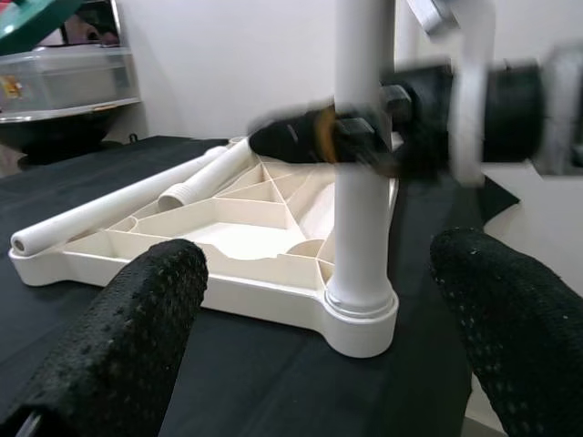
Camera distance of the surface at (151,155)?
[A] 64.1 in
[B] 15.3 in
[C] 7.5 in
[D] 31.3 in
D

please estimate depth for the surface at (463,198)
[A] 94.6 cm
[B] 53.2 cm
B

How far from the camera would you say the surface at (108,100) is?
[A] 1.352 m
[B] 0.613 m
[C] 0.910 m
C

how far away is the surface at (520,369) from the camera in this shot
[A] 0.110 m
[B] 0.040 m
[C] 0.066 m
C

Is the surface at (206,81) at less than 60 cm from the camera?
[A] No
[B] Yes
A

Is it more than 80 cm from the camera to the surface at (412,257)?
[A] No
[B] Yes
A

